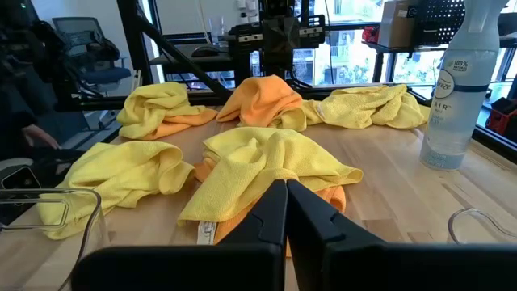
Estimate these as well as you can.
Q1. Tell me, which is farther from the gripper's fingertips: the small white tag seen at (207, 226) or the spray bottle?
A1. spray bottle

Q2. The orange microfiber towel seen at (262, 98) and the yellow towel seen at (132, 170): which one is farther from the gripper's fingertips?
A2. orange microfiber towel

